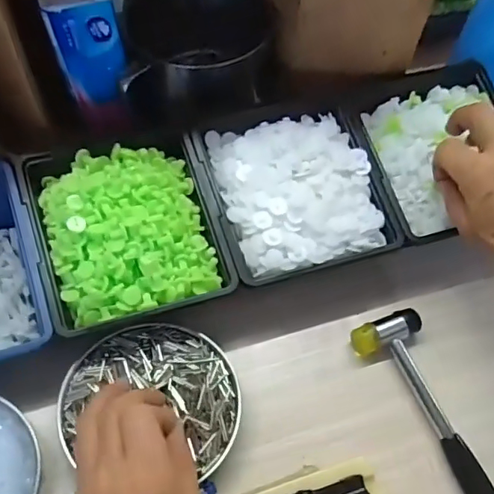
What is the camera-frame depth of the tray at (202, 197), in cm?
42.2
